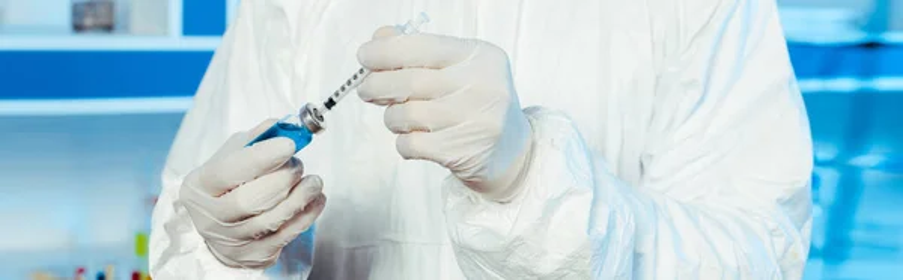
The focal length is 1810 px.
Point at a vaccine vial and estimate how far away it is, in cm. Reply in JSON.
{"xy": [295, 127], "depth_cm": 136.1}
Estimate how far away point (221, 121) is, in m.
1.624
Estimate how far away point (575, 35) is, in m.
1.489
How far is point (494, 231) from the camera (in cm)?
129.4
